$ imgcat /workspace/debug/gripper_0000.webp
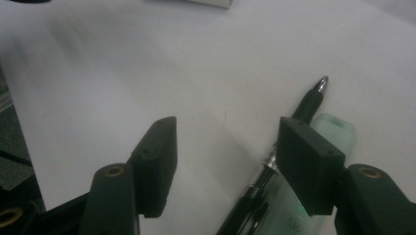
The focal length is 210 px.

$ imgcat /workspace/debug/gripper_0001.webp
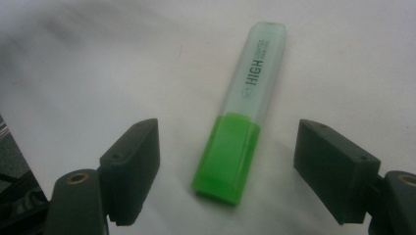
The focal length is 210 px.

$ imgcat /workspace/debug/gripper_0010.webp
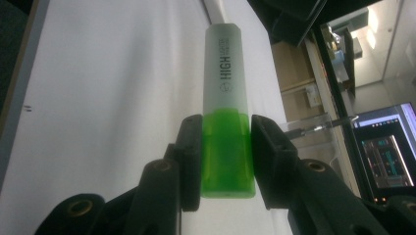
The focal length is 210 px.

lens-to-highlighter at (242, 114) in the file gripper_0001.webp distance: 4.4 in
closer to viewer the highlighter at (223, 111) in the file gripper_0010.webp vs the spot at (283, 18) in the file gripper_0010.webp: the highlighter at (223, 111) in the file gripper_0010.webp
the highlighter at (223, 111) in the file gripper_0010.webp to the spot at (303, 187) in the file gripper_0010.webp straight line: 1.7 in
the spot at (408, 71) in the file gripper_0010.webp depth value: 106.7 in
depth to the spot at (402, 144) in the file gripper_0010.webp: 50.1 in
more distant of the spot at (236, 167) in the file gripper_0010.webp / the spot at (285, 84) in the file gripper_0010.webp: the spot at (285, 84) in the file gripper_0010.webp
